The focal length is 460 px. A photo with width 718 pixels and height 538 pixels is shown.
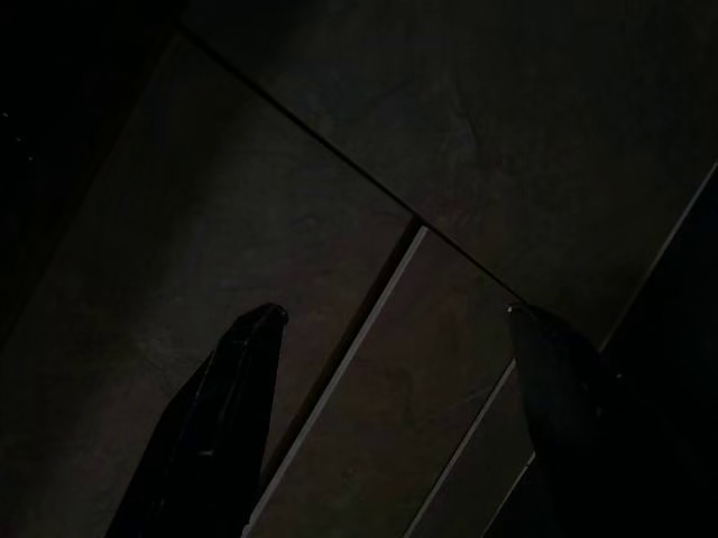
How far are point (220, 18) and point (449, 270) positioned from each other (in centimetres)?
23.8

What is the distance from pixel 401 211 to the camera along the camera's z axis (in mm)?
323

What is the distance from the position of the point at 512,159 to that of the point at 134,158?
267 mm

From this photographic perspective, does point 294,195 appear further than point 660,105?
No

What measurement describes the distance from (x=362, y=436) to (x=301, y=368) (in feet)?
0.337

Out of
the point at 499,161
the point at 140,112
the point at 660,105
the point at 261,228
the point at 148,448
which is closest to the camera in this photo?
the point at 148,448

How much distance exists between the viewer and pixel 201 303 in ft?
0.902

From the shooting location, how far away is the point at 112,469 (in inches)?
11.27

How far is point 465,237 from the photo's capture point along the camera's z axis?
0.364m

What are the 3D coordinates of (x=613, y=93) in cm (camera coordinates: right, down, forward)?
(22.2, -15.2, 40.5)

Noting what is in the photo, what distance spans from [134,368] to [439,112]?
0.246m

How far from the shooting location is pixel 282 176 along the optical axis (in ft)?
0.888

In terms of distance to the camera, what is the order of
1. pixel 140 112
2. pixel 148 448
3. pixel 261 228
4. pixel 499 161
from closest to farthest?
pixel 148 448 → pixel 140 112 → pixel 261 228 → pixel 499 161

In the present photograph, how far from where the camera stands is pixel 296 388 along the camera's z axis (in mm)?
341

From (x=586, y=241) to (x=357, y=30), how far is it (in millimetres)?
348

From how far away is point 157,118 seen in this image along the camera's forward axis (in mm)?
224

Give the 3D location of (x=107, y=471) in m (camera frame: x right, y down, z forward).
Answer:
(-0.156, 0.127, 0.284)

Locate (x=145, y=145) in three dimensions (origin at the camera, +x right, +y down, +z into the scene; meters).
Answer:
(-0.106, -0.059, 0.226)

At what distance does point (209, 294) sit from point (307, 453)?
168 millimetres

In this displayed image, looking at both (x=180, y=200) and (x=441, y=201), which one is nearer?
(x=180, y=200)

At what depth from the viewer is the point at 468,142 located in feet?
1.074

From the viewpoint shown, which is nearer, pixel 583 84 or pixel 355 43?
pixel 355 43

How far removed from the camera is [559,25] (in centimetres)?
33.2
